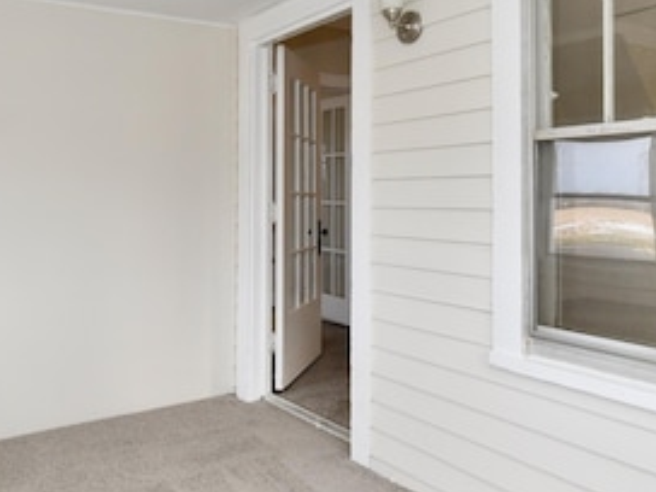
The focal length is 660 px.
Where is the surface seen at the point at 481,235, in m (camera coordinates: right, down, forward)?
(0.59, -0.05, 2.65)

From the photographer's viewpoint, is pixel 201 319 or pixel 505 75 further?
pixel 201 319

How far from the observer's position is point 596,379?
229 centimetres

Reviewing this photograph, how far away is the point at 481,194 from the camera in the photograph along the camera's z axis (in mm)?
2629

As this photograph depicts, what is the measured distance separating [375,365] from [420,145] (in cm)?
106

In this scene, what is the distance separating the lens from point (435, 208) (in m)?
2.85

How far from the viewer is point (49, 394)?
3695 millimetres

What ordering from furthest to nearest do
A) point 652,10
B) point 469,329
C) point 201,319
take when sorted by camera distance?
point 201,319 > point 469,329 > point 652,10

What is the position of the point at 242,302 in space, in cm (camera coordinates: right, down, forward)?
(-57, 36, 434)

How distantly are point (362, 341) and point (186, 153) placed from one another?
1.73 meters

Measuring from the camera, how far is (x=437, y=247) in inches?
112

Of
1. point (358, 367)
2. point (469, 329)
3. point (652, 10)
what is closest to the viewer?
point (652, 10)

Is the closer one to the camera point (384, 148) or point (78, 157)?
point (384, 148)

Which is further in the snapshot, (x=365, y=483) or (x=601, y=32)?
(x=365, y=483)

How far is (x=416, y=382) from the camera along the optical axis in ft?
9.83

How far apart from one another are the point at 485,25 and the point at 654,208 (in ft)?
3.06

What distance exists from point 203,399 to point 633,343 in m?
2.78

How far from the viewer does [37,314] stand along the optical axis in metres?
3.63

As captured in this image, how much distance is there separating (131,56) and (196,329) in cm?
175

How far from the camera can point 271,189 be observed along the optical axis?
422cm

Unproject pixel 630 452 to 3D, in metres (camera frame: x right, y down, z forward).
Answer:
(0.94, 0.64, 2.22)

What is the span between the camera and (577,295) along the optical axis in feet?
7.95

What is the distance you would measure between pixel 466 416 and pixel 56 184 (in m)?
2.48
